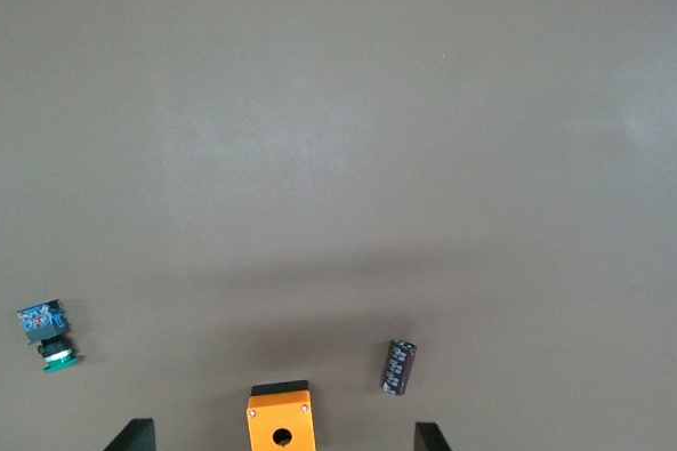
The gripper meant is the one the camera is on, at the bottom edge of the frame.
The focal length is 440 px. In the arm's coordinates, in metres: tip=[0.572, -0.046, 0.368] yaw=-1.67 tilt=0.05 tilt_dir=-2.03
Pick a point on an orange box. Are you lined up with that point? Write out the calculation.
Orange box: pixel (281, 431)
Spot straight below the gripper: (291, 281)
Gap right in the image ≈ -0.014 m
Gap up in the image ≈ -0.169 m
Image right, in the arm's axes = (cos(yaw), sin(yaw)) = (cos(-1.67), sin(-1.67)) = (-0.099, -0.995)
Image up, in the arm's axes = (-sin(yaw), cos(yaw)) = (0.995, -0.099)
Move = gap right × image right + gap up × image up = -0.014 × (-0.099, -0.995) + (-0.169) × (0.995, -0.099) = (-0.167, 0.031) m
New position = tip + move = (0.572, -0.046) + (-0.167, 0.031) = (0.405, -0.015) m
Distance to move = √((-0.167)² + 0.031²) = 0.170 m
Lined up (within 0.02 m)? 0.170 ≥ 0.02, so no
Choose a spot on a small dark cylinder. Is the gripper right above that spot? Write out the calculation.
Small dark cylinder: pixel (401, 365)
Spot straight below the gripper: (291, 281)
Gap right in the image ≈ 0.131 m
Gap up in the image ≈ -0.103 m
Image right, in the arm's axes = (cos(yaw), sin(yaw)) = (cos(-1.67), sin(-1.67)) = (-0.099, -0.995)
Image up, in the arm's axes = (-sin(yaw), cos(yaw)) = (0.995, -0.099)
Move = gap right × image right + gap up × image up = 0.131 × (-0.099, -0.995) + (-0.103) × (0.995, -0.099) = (-0.115, -0.120) m
New position = tip + move = (0.572, -0.046) + (-0.115, -0.120) = (0.457, -0.166) m
Distance to move = √((-0.115)² + (-0.120)²) = 0.166 m
Lined up (within 0.02 m)? 0.166 ≥ 0.02, so no
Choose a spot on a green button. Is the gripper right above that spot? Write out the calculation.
Green button: pixel (51, 337)
Spot straight below the gripper: (291, 281)
Gap right in the image ≈ -0.273 m
Gap up in the image ≈ -0.055 m
Image right, in the arm's axes = (cos(yaw), sin(yaw)) = (cos(-1.67), sin(-1.67)) = (-0.099, -0.995)
Image up, in the arm's axes = (-sin(yaw), cos(yaw)) = (0.995, -0.099)
Move = gap right × image right + gap up × image up = -0.273 × (-0.099, -0.995) + (-0.055) × (0.995, -0.099) = (-0.028, 0.277) m
New position = tip + move = (0.572, -0.046) + (-0.028, 0.277) = (0.544, 0.231) m
Distance to move = √((-0.028)² + 0.277²) = 0.278 m
Lined up (within 0.02 m)? 0.278 ≥ 0.02, so no
